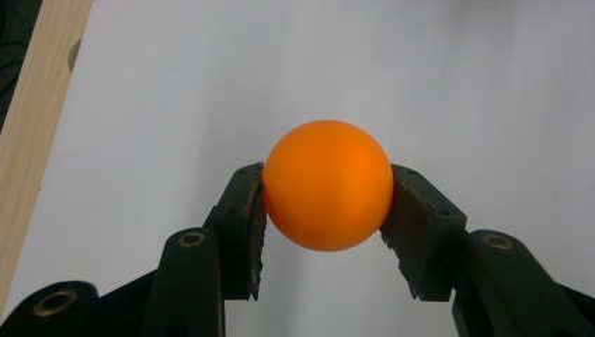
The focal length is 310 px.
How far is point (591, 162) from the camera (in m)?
0.208
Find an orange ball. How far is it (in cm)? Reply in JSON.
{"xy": [327, 173], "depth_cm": 7.3}
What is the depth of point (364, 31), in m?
0.255
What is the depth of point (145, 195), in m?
0.266
